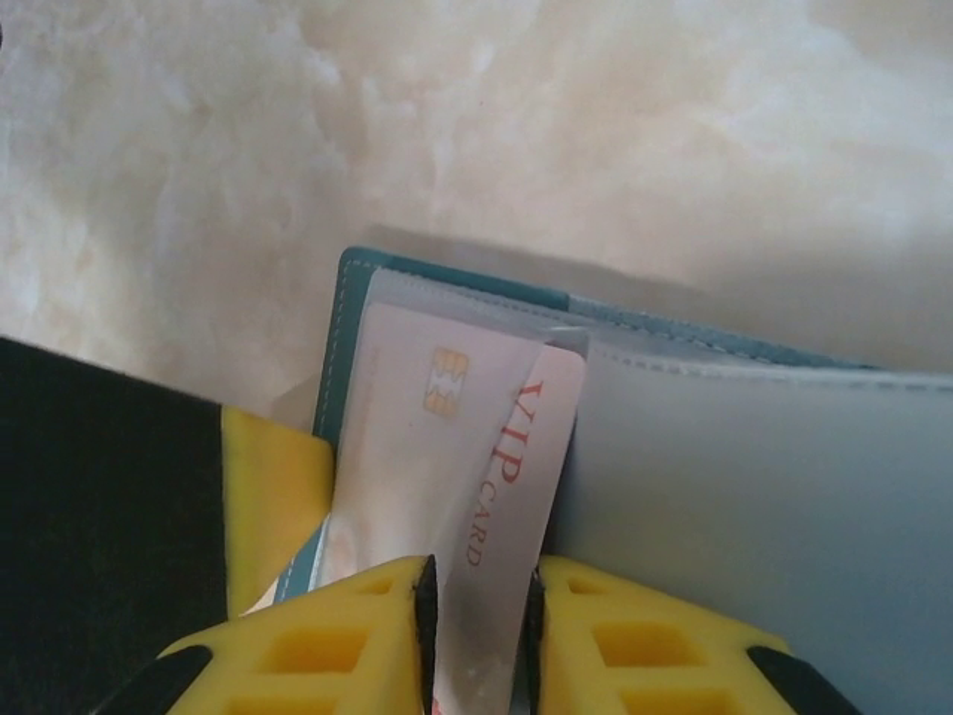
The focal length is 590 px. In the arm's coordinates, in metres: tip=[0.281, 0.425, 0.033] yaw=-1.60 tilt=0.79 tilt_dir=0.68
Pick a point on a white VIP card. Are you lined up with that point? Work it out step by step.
White VIP card: at (505, 449)
Going straight down, the gripper lands at: (512, 572)
Offset right in the image ≈ -0.002 m
Offset up in the image ≈ 0.022 m
Image right, in the arm's axes = (cos(yaw), sin(yaw)) = (cos(-1.60), sin(-1.60)) = (-0.029, -1.000)
Image up, in the arm's axes = (-sin(yaw), cos(yaw)) = (1.000, -0.029)
Move = offset right × image right + offset up × image up = -0.002 × (-0.029, -1.000) + 0.022 × (1.000, -0.029) = (0.022, 0.001) m
Target = tip + move = (0.281, 0.425) + (0.022, 0.001) = (0.303, 0.426) m
Distance to move = √(0.022² + 0.001²) = 0.022 m
Lined up (within 0.02 m)? 0.022 ≥ 0.02, so no
